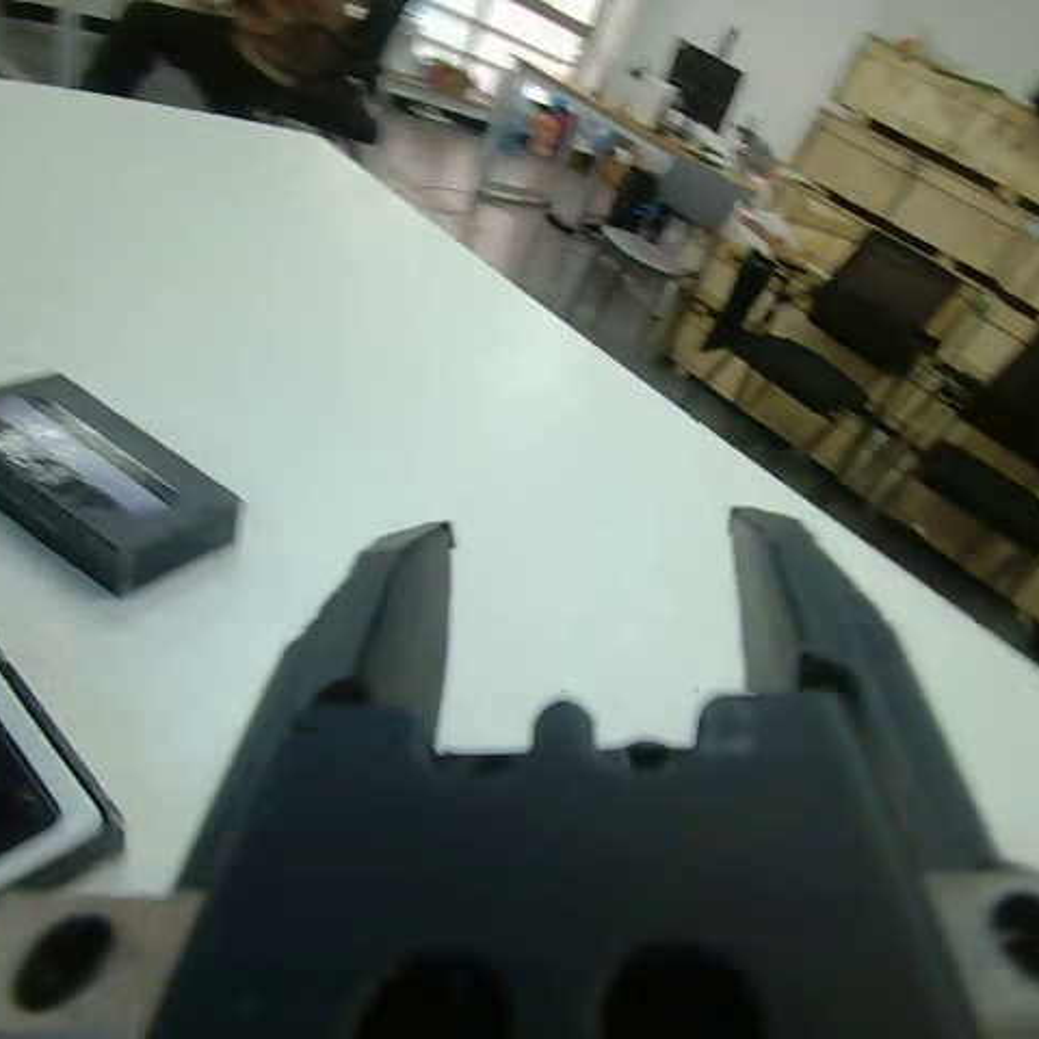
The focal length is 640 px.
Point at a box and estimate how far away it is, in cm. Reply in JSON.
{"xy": [111, 498], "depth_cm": 24.4}
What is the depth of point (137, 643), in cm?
23.3
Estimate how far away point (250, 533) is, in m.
0.294
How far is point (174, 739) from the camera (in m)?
0.214
